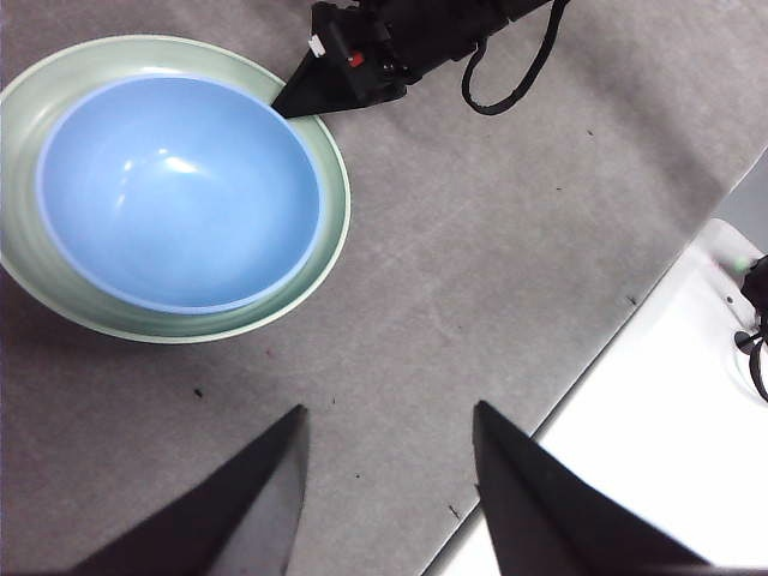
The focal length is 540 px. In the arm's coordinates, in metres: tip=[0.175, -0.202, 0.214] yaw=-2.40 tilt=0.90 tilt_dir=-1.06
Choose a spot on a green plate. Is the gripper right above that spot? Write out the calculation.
Green plate: at (41, 95)
Going straight down, the gripper lands at: (294, 518)
Offset right in the image ≈ -0.163 m
Offset up in the image ≈ 0.207 m
Image right, in the arm's axes = (cos(yaw), sin(yaw)) = (cos(-2.40), sin(-2.40)) = (-0.737, -0.675)
Image up, in the arm's axes = (-sin(yaw), cos(yaw)) = (0.675, -0.737)
Move = offset right × image right + offset up × image up = -0.163 × (-0.737, -0.675) + 0.207 × (0.675, -0.737) = (0.260, -0.043) m
Target = tip + move = (0.175, -0.202) + (0.260, -0.043) = (0.435, -0.245) m
Distance to move = √(0.260² + (-0.043)²) = 0.264 m
Lined up (within 0.02 m)? 0.264 ≥ 0.02, so no
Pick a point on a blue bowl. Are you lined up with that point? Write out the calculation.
Blue bowl: at (180, 198)
Going straight down, the gripper lands at: (294, 518)
Offset right in the image ≈ -0.086 m
Offset up in the image ≈ 0.172 m
Image right, in the arm's axes = (cos(yaw), sin(yaw)) = (cos(-2.40), sin(-2.40)) = (-0.737, -0.675)
Image up, in the arm's axes = (-sin(yaw), cos(yaw)) = (0.675, -0.737)
Move = offset right × image right + offset up × image up = -0.086 × (-0.737, -0.675) + 0.172 × (0.675, -0.737) = (0.179, -0.069) m
Target = tip + move = (0.175, -0.202) + (0.179, -0.069) = (0.354, -0.271) m
Distance to move = √(0.179² + (-0.069)²) = 0.192 m
Lined up (within 0.02 m)? 0.192 ≥ 0.02, so no
